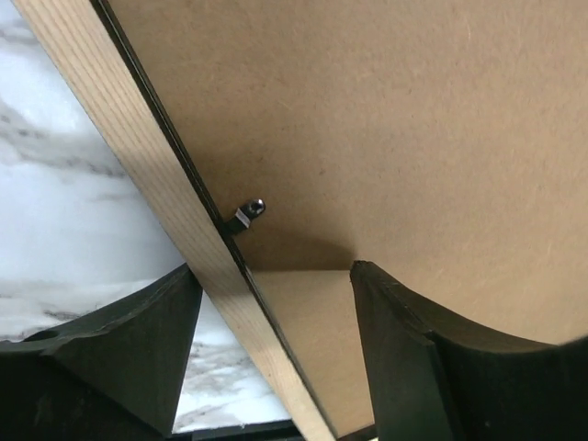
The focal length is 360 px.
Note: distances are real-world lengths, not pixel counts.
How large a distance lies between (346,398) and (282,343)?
7.5 cm

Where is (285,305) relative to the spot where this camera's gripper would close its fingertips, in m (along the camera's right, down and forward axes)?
(0.001, 0.018, 0.016)

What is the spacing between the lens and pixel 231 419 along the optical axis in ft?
0.73

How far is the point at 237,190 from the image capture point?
131 millimetres

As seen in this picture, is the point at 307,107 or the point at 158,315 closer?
the point at 158,315

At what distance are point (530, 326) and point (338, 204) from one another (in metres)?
0.17

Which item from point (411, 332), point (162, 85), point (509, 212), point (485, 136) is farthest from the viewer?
point (509, 212)

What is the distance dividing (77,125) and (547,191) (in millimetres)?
195

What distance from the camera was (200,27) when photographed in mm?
103

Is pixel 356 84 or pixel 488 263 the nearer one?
pixel 356 84

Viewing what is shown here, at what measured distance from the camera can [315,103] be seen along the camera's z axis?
4.79 inches

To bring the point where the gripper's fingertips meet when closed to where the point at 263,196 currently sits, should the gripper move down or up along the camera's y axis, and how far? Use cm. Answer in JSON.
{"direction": "up", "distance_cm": 2.9}

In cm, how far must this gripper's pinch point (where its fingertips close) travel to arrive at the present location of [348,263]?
3.2

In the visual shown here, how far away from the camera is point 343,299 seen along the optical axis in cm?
17.2

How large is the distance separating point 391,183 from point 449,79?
4.3 centimetres

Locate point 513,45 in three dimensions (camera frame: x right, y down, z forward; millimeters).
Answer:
(77, -64, 127)

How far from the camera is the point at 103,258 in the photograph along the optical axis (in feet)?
0.46

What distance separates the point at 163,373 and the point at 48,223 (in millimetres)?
71

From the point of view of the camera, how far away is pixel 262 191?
0.13 metres

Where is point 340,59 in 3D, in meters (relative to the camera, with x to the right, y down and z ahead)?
(0.014, -0.054, 0.116)

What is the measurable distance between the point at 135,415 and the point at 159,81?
0.09 m

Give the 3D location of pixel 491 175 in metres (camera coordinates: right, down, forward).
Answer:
(0.085, -0.022, 0.154)

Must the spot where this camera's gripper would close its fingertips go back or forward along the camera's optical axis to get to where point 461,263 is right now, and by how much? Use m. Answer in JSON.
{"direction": "forward", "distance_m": 0.029}

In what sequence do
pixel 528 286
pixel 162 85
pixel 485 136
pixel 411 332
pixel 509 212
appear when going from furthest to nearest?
1. pixel 528 286
2. pixel 509 212
3. pixel 485 136
4. pixel 162 85
5. pixel 411 332

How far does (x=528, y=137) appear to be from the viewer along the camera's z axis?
149 millimetres

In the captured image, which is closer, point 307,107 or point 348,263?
point 307,107

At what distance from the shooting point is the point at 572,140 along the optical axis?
0.508 feet
